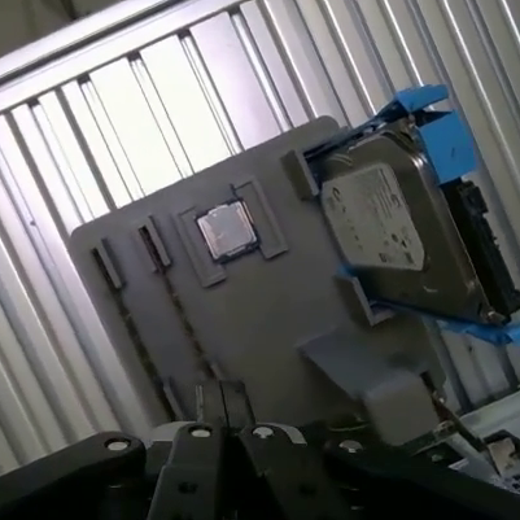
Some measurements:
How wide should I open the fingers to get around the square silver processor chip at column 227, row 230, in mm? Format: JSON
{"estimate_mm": 34}

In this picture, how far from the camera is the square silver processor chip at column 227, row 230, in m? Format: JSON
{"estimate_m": 0.35}

